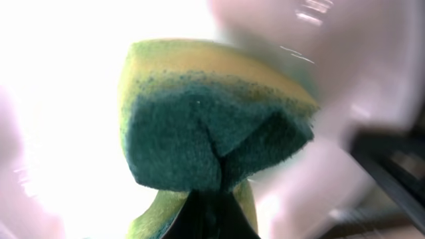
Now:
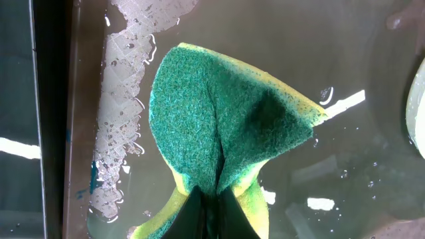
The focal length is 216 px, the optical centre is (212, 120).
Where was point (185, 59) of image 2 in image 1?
moved
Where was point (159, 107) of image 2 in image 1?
moved
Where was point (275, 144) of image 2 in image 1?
moved
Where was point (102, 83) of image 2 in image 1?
out of view
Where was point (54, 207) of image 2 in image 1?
out of view
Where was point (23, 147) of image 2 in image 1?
out of view
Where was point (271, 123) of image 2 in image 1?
moved
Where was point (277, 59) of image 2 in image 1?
out of view
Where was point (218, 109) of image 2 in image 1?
moved
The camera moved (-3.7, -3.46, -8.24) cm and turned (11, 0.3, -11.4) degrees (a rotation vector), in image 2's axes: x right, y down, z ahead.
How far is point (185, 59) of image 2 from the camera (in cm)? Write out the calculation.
In image 1: it moved, so can't triangulate
Depth by eye ~ 9.7 cm
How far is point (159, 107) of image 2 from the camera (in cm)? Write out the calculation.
In image 1: it moved, so can't triangulate
Depth by eye ~ 9.8 cm
